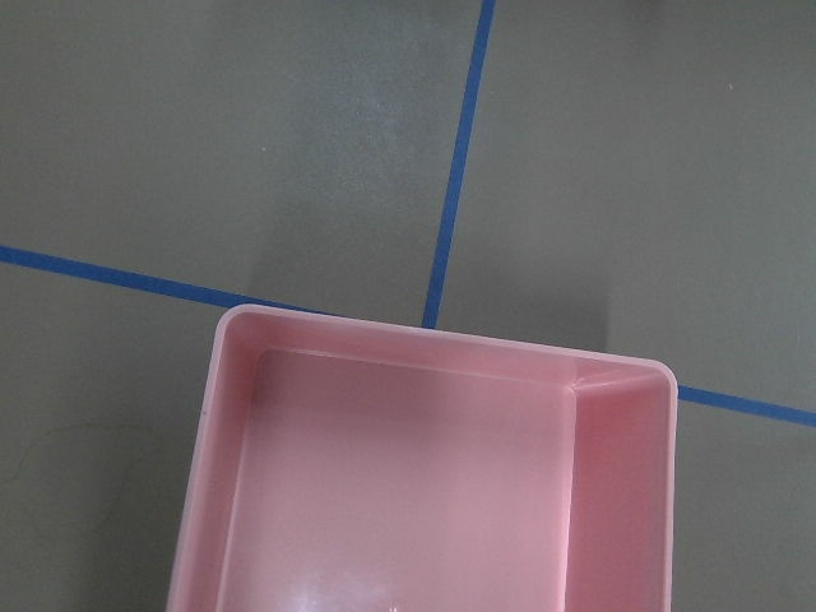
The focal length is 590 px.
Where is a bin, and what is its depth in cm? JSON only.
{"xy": [625, 486], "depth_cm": 34.9}
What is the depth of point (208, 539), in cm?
31.4
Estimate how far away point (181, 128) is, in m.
0.41
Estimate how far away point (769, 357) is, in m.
0.45
